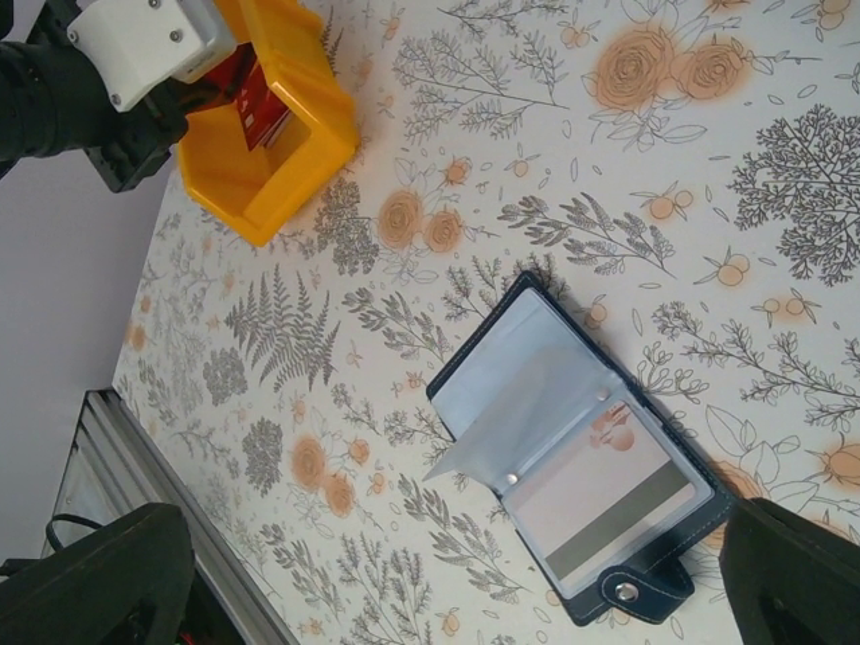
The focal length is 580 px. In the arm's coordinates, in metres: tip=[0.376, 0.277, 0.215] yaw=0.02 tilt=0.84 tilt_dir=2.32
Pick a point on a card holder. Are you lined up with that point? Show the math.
Card holder: pixel (612, 496)
Spot straight below the gripper: (741, 454)
Gap right in the picture ≈ -0.057 m
Gap up in the picture ≈ -0.021 m
Picture right, in the arm's axes = (cos(yaw), sin(yaw)) = (cos(0.02), sin(0.02)) = (1.000, 0.020)
Picture up, in the arm's axes = (-sin(yaw), cos(yaw)) = (-0.020, 1.000)
Move = gap right · picture right + gap up · picture up = -0.057 · (1.000, 0.020) + (-0.021) · (-0.020, 1.000) = (-0.057, -0.022) m
Target = tip + move = (0.376, 0.277) + (-0.057, -0.022) = (0.319, 0.255) m
Length of the move = √((-0.057)² + (-0.022)²) = 0.061 m
Lined up (within 0.02 m)? 0.061 ≥ 0.02, so no
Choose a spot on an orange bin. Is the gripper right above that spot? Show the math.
Orange bin: pixel (255, 184)
Spot straight below the gripper: (741, 454)
Gap right in the picture ≈ -0.330 m
Gap up in the picture ≈ 0.200 m
Picture right, in the arm's axes = (cos(yaw), sin(yaw)) = (cos(0.02), sin(0.02)) = (1.000, 0.020)
Picture up, in the arm's axes = (-sin(yaw), cos(yaw)) = (-0.020, 1.000)
Move = gap right · picture right + gap up · picture up = -0.330 · (1.000, 0.020) + 0.200 · (-0.020, 1.000) = (-0.334, 0.193) m
Target = tip + move = (0.376, 0.277) + (-0.334, 0.193) = (0.042, 0.470) m
Length of the move = √((-0.334)² + 0.193²) = 0.386 m
Lined up (within 0.02 m)? 0.386 ≥ 0.02, so no
